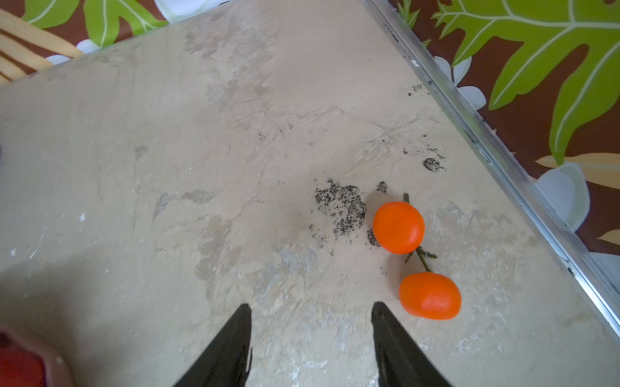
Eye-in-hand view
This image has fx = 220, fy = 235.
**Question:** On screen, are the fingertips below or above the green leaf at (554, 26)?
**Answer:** below

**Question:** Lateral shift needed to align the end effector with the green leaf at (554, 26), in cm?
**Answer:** 22.6 cm to the right

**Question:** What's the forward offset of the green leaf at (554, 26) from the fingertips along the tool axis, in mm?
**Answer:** 184 mm

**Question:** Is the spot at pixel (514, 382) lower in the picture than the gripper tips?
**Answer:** yes

